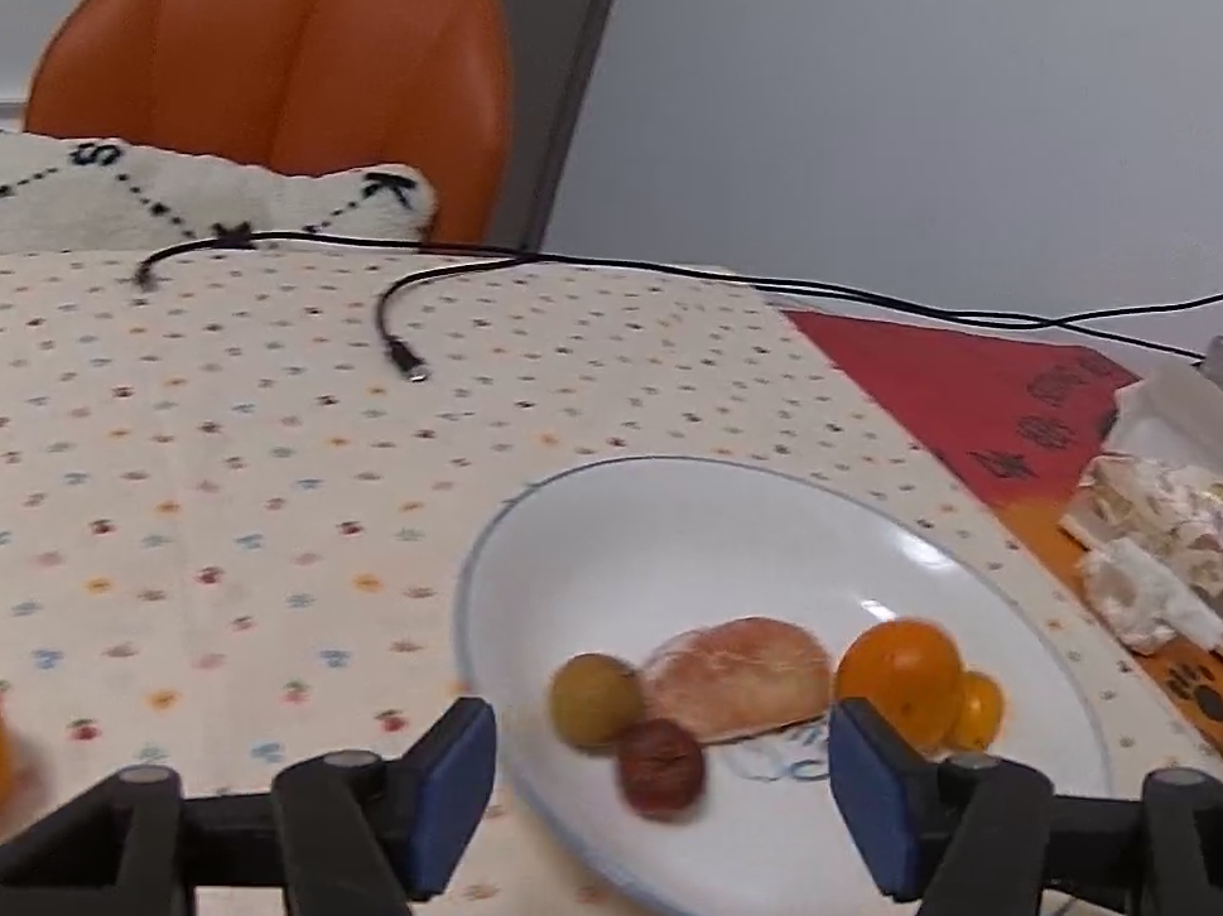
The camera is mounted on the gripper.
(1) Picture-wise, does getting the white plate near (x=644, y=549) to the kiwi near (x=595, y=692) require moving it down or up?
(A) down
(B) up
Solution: A
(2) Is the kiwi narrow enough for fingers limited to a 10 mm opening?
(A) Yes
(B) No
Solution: B
